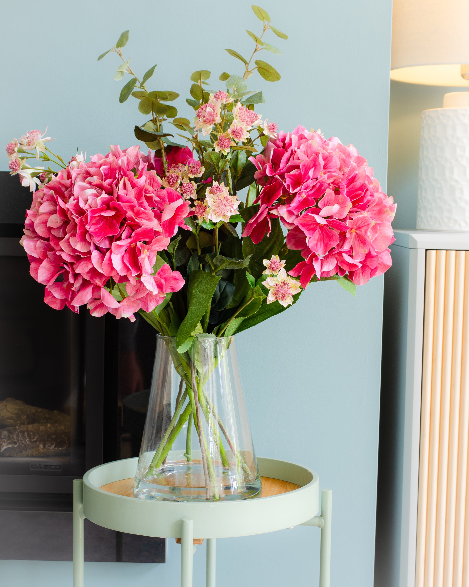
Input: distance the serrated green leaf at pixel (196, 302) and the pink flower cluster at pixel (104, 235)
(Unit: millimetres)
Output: 155 mm
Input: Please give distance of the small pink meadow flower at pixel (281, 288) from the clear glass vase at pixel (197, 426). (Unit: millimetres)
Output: 217 mm
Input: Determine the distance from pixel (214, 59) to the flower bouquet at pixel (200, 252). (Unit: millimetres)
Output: 447 mm
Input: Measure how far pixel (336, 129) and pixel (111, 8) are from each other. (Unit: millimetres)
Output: 416 mm
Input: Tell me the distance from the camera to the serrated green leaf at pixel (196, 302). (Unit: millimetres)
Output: 1032 mm
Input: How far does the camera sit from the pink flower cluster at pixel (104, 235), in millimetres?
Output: 939 mm
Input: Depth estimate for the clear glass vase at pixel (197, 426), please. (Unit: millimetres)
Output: 1070 mm
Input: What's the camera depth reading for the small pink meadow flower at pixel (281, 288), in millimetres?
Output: 991 mm
